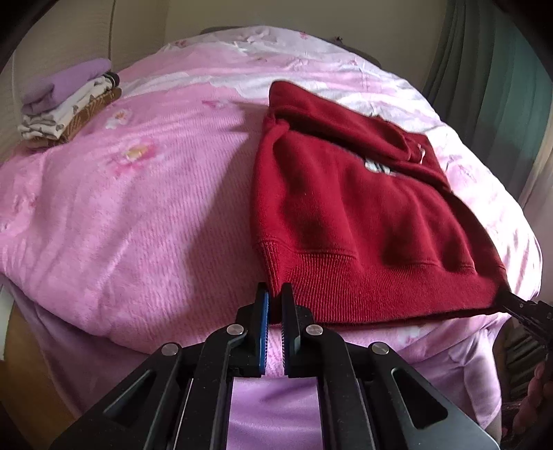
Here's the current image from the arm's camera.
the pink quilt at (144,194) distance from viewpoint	0.157m
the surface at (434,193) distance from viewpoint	0.248m
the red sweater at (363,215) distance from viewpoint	0.186m
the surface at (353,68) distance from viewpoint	0.539m
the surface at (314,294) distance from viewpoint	0.132m
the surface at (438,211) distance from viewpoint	0.204m
